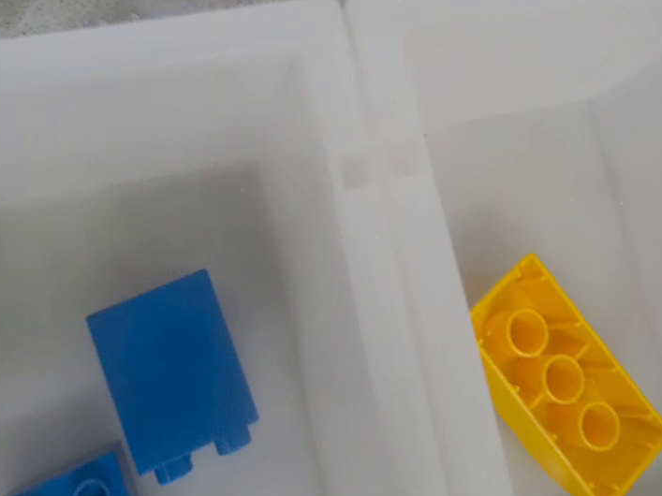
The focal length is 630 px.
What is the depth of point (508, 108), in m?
0.21
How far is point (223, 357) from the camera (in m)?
0.16
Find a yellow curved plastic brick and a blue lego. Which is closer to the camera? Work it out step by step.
Yellow curved plastic brick: pixel (578, 413), depth ≈ 18.0 cm
Blue lego: pixel (184, 405), depth ≈ 15.4 cm
Depths: 15.4 < 18.0
Closer: blue lego
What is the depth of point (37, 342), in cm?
18.1
